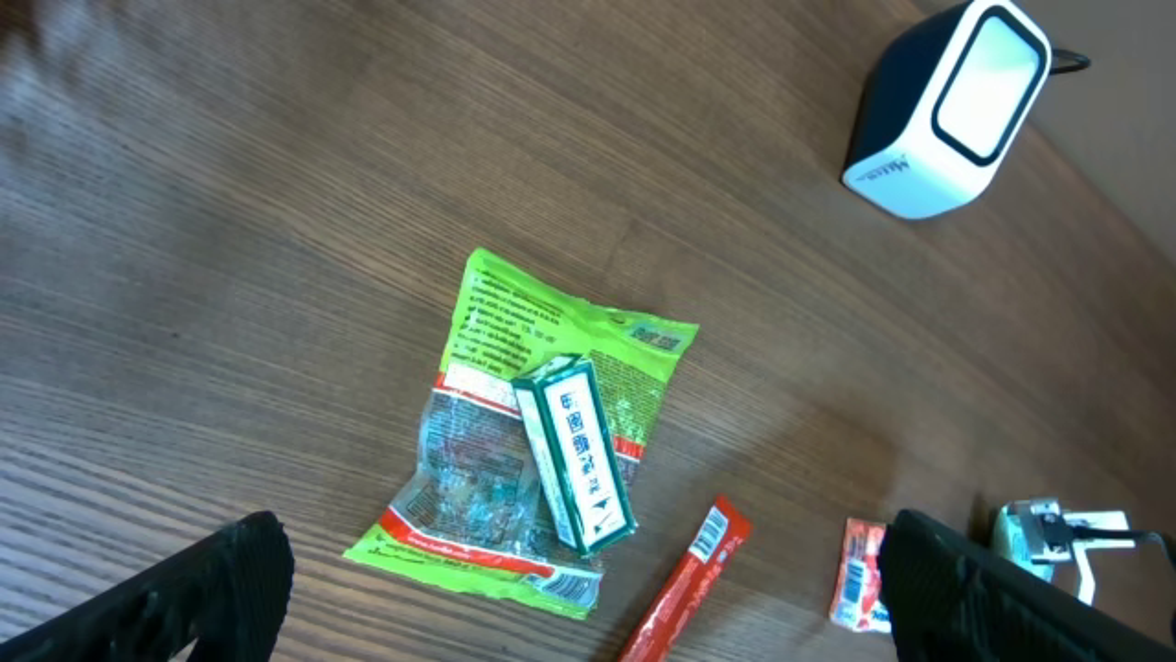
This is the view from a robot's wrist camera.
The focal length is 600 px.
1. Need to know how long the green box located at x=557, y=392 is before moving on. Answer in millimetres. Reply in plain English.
From one end to the other, the green box located at x=557, y=392 is roughly 96 millimetres.
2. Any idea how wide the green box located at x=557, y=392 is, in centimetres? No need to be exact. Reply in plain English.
The green box located at x=557, y=392 measures 4 centimetres across.
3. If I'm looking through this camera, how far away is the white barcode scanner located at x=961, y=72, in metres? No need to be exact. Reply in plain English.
Relative to the camera, the white barcode scanner located at x=961, y=72 sits at a depth of 0.37 metres.
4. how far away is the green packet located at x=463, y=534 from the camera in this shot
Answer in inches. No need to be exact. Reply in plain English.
From where the picture was taken, the green packet located at x=463, y=534 is about 11 inches away.
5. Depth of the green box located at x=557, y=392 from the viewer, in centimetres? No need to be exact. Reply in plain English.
Seen from the camera, the green box located at x=557, y=392 lies at a depth of 28 centimetres.
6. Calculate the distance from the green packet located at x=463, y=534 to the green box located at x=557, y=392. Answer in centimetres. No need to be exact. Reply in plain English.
Between the green packet located at x=463, y=534 and the green box located at x=557, y=392, the distance is 8 centimetres.
